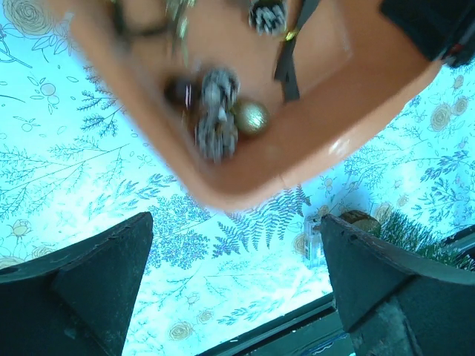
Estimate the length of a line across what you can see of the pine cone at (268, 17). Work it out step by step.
Real span ~ 3.8 cm
Edge pixels: (249, 17), (286, 17)
Span in the image = 286 - 249 = 37 px
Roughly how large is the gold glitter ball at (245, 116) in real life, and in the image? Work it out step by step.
Real span ~ 4.0 cm
Edge pixels: (232, 112), (267, 123)
Span in the image = sqrt((267 - 232)**2 + (123 - 112)**2) = 37 px
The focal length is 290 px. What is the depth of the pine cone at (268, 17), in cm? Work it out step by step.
Depth = focal length * real span / span in the image = 290 * 3.8 / 37 = 29.8 cm
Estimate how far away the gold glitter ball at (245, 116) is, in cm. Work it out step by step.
Depth = focal length * real span / span in the image = 290 * 4.0 / 37 = 31.4 cm
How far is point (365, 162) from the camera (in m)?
0.422
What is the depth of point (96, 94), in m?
0.288
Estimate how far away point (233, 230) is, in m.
0.383
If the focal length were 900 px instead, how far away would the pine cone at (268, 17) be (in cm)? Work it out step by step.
Depth = focal length * real span / span in the image = 900 * 3.8 / 37 = 92.4 cm
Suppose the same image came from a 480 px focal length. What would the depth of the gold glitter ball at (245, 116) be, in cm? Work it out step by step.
Depth = focal length * real span / span in the image = 480 * 4.0 / 37 = 51.9 cm
